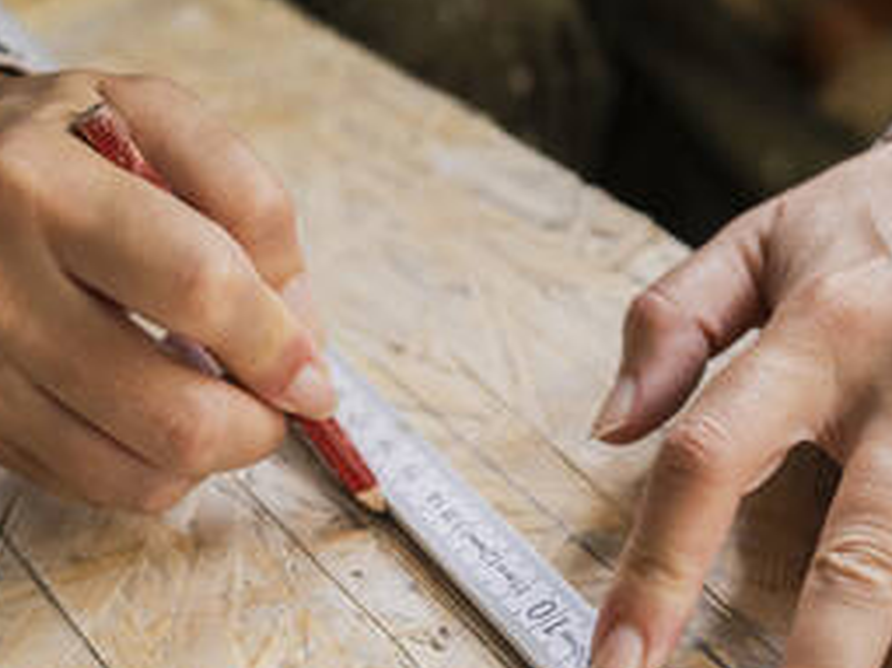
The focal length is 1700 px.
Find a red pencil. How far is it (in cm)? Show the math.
Position in the image: (313, 431)
Opposite edges: (85, 110), (379, 512)
Size in pixels = √((379 − 85)² + (512 − 110)²) = 498 px
Actual size ≈ 11.5 cm
Depth = focal length × actual size / size in pixels = 1700 × 11.5 / 498 = 39.3 cm
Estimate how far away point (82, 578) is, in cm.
39.4
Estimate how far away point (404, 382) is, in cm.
43.6
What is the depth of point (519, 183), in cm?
48.7
